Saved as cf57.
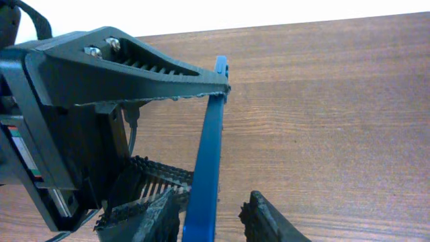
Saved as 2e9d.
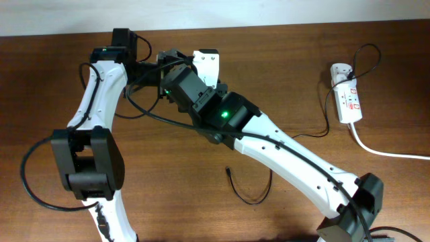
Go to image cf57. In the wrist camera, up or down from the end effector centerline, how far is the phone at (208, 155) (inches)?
0.7 in up relative to the gripper axis.
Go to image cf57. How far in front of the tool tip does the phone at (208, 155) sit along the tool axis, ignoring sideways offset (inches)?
Estimated 0.3 in.
